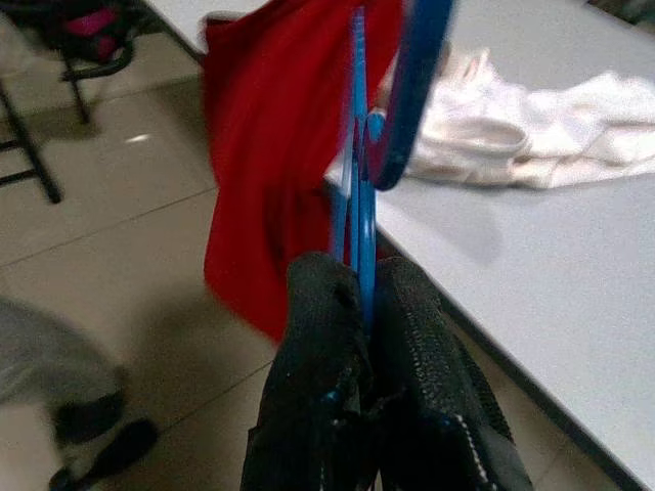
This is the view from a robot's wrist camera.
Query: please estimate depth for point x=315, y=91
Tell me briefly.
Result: The camera is separated from point x=315, y=91 by 30.6 centimetres.
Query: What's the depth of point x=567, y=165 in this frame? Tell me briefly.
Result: Looking through the camera, point x=567, y=165 is about 35.7 centimetres away.
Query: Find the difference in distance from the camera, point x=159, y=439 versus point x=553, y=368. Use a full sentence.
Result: Seen from the camera, point x=159, y=439 lies further off than point x=553, y=368 by about 54.0 centimetres.
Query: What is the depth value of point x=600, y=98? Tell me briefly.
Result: The camera sees point x=600, y=98 at a depth of 47.6 centimetres.
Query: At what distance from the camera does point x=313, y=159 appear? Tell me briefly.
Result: The scene depth at point x=313, y=159 is 31.9 centimetres.
